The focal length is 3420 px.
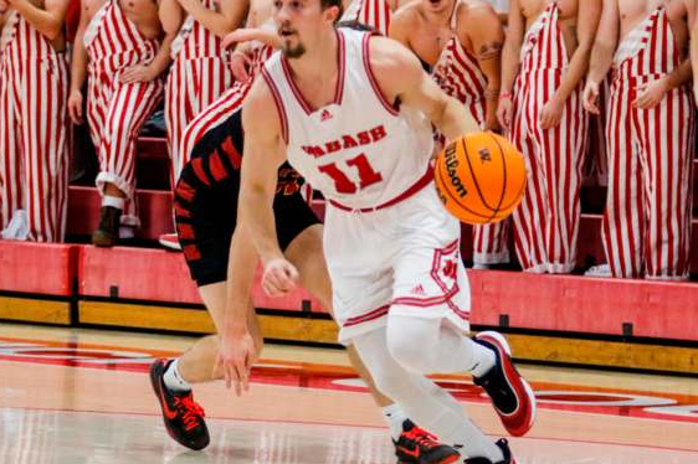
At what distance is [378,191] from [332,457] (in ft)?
6.03

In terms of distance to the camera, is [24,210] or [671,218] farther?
[24,210]

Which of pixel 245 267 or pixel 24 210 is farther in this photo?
pixel 24 210

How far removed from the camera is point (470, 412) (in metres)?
15.3

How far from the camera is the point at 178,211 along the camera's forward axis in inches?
524

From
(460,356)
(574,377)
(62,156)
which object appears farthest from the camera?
(62,156)

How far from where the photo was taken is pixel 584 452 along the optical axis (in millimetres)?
13140

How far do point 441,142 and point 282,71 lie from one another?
351 inches

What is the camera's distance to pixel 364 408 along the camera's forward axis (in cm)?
1540

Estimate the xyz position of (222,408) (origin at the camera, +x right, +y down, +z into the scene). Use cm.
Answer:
(-56, 78, 1509)

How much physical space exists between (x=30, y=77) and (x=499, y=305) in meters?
4.18

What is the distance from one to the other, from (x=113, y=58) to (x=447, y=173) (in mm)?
11523

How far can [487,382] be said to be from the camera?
11.2 metres

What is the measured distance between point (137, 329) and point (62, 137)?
1.50 meters

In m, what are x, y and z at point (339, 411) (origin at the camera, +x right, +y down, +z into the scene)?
(-0.04, 0.79, 15.16)

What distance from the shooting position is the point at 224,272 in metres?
13.2

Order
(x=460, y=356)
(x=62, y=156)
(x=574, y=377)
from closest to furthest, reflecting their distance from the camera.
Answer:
(x=460, y=356)
(x=574, y=377)
(x=62, y=156)

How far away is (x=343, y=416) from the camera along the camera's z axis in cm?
1487

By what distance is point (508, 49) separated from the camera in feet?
64.5

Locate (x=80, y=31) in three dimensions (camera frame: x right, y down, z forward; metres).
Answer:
(-1.72, -1.29, 21.94)

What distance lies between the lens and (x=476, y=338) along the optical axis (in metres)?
11.6

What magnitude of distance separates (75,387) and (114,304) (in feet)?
19.7

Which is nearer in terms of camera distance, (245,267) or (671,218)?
(245,267)
